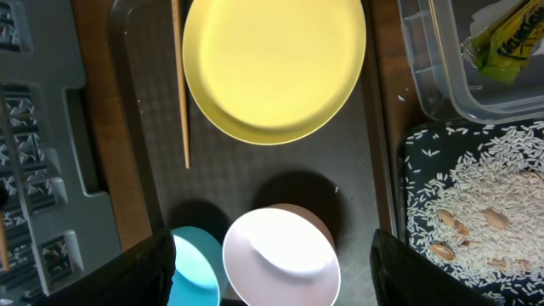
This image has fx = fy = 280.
Relative to the hand, does the tray at <310, 172> fall on the left or right?
Answer:
right
